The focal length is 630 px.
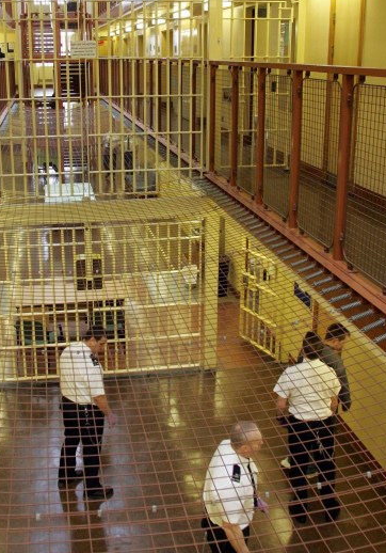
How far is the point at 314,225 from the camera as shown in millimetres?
3855

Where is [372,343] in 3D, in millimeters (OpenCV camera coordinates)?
(742, 266, 2736)

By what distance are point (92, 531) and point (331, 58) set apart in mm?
4877

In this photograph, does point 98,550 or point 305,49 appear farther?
point 305,49

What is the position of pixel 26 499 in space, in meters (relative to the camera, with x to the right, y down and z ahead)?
(-1.33, 1.74, 5.12)

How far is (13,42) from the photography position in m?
15.9

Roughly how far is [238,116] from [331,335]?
2027 millimetres

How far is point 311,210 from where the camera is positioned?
13.2 ft

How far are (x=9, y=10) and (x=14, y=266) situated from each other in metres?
10.2

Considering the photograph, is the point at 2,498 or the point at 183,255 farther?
the point at 183,255

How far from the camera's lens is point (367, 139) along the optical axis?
5.40 m

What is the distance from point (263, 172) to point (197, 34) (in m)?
2.82

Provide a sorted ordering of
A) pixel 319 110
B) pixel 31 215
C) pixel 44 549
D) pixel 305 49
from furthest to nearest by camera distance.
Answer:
1. pixel 305 49
2. pixel 31 215
3. pixel 44 549
4. pixel 319 110

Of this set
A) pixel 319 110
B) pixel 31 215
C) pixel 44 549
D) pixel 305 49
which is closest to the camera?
pixel 319 110

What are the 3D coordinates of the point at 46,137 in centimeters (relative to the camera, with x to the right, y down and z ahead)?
(-135, -128, 558)

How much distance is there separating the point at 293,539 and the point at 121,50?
8.68 meters

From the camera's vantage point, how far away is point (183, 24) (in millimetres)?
7765

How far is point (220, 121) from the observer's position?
5.68 m

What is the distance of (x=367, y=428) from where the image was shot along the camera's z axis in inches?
198

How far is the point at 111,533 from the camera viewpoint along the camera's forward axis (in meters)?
5.00

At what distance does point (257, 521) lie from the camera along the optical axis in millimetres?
4562

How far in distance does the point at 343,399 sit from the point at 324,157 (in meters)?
1.66

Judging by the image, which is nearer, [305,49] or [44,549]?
[44,549]
